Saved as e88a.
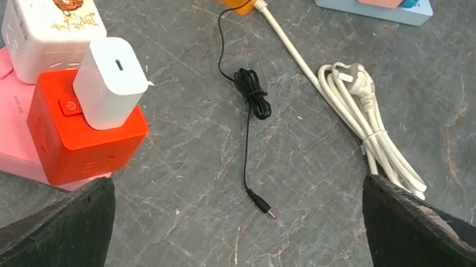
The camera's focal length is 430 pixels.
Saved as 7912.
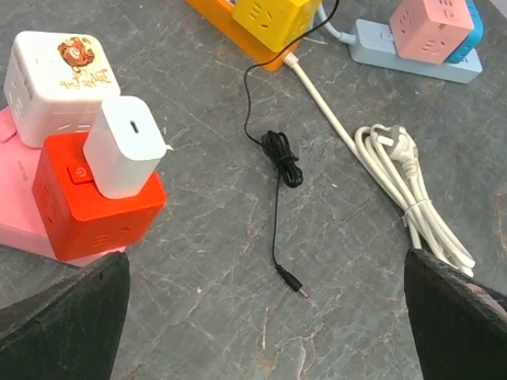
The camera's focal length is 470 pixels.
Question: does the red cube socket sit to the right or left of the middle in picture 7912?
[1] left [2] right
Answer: 1

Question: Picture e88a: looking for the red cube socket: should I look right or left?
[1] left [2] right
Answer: 1

